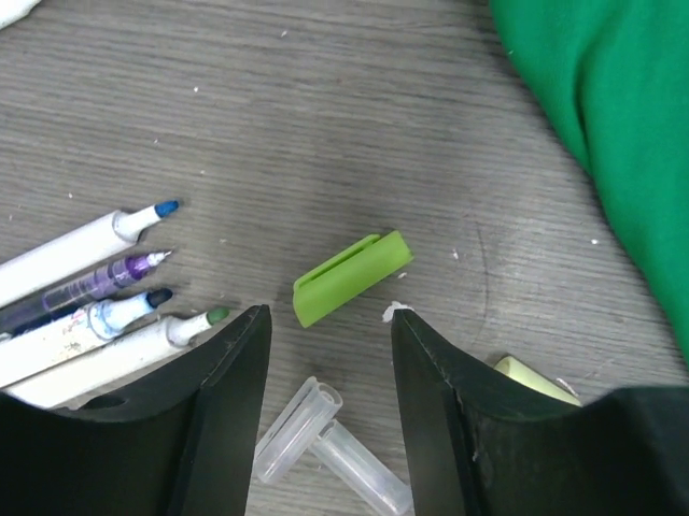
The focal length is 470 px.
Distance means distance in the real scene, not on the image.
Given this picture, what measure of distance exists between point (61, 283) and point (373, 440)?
0.398 ft

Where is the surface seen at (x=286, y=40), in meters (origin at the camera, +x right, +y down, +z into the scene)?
(-0.018, -0.067, 0.143)

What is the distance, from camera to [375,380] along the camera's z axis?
162 millimetres

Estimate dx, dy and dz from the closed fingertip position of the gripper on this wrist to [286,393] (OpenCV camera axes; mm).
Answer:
(-15, 28, 15)

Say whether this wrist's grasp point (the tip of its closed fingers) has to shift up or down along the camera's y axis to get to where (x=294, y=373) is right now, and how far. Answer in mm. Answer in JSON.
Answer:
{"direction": "down", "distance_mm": 21}

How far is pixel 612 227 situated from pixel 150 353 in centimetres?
15.4

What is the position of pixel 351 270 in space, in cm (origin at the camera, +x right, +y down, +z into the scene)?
(0.2, 0.4, 14.7)

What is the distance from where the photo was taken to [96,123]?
0.490ft

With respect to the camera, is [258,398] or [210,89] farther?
[210,89]

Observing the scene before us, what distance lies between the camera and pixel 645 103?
128 mm

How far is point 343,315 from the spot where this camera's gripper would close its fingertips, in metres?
0.011

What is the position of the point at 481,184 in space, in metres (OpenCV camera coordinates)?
(0.044, -0.023, 0.149)

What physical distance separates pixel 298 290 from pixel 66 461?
108mm

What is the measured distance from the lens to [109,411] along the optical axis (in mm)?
65

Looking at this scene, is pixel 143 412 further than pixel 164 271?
No

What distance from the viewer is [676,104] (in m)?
0.129

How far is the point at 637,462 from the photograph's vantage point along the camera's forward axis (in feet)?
0.109

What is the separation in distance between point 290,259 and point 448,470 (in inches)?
3.73

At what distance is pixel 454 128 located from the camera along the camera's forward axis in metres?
0.146

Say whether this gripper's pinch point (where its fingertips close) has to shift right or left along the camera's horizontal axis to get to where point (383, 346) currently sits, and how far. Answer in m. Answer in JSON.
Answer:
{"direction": "right", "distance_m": 0.019}

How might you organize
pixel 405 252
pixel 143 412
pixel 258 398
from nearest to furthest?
1. pixel 143 412
2. pixel 258 398
3. pixel 405 252

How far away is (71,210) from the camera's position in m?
0.155

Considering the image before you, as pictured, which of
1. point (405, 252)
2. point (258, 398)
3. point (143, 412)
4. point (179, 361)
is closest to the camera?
point (143, 412)

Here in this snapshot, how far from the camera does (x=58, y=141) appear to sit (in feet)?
0.495

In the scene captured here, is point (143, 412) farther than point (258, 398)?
No

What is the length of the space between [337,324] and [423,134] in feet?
0.223

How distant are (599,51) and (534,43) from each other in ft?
0.055
